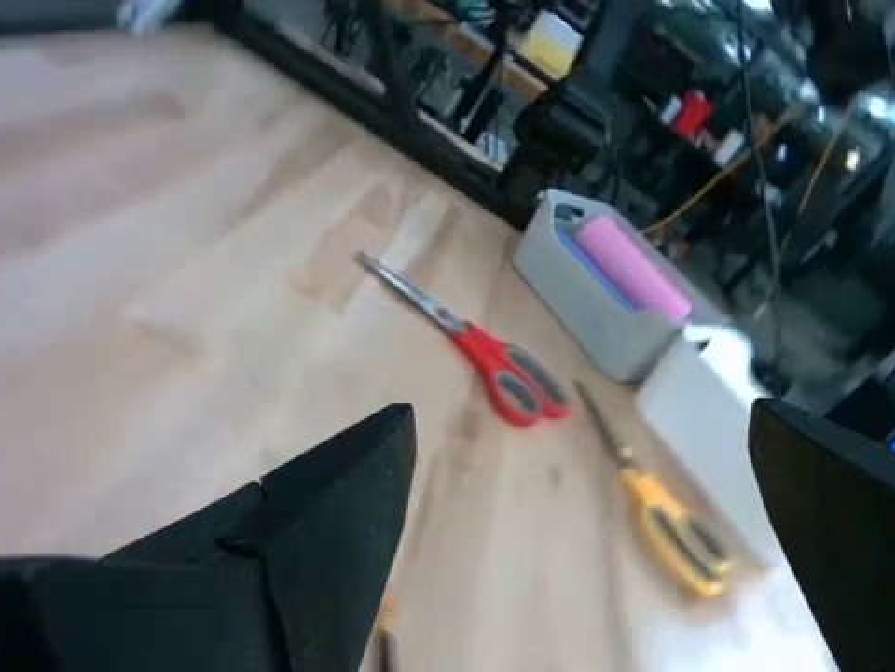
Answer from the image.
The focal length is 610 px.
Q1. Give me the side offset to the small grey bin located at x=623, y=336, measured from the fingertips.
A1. 0.063 meters to the right, more or less.

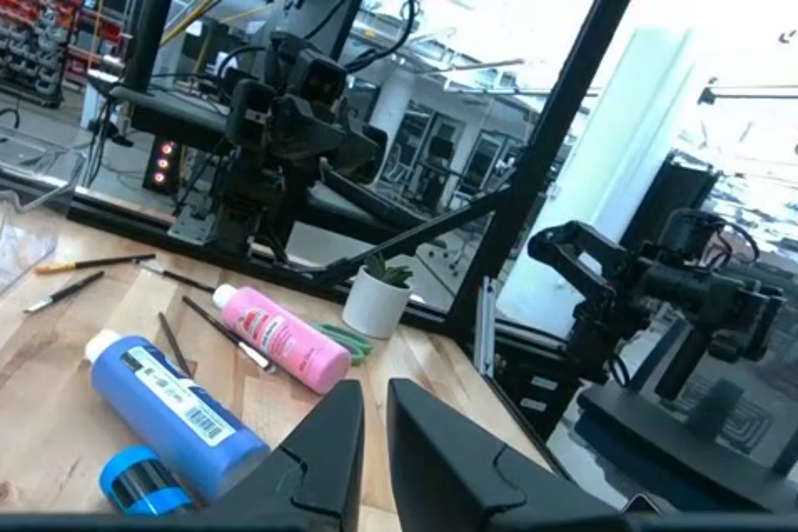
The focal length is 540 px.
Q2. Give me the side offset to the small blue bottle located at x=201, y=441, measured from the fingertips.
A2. 0.084 meters to the left, more or less.

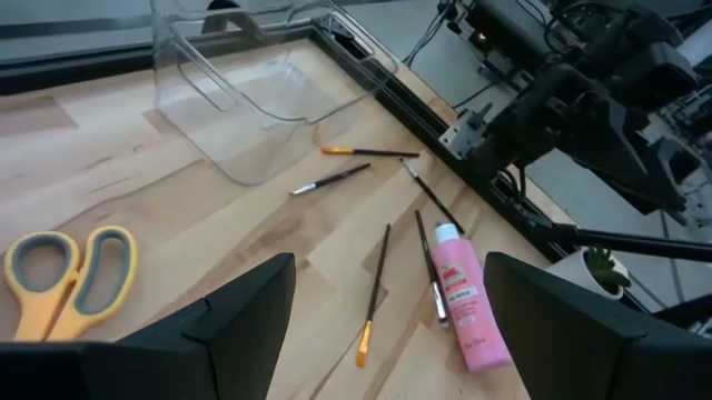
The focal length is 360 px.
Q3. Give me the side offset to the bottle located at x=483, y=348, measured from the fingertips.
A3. 0.110 meters to the right, more or less.

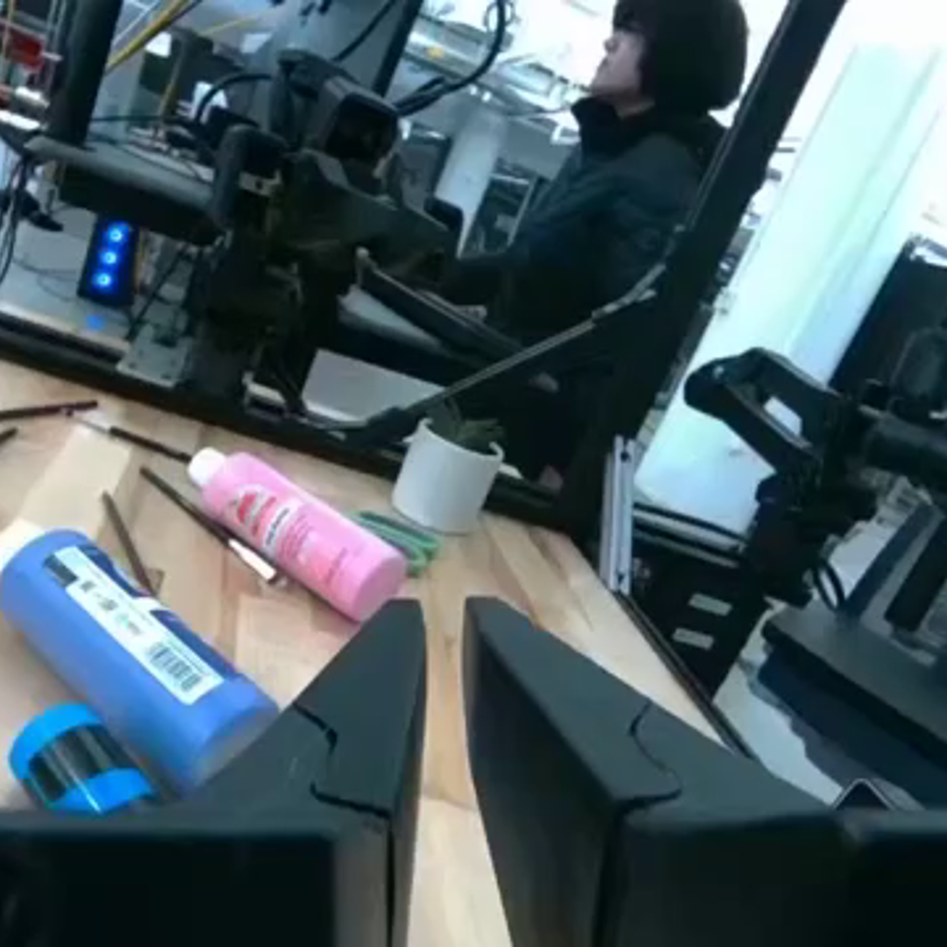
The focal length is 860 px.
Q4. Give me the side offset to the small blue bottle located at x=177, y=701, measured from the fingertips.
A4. 0.081 meters to the left, more or less.

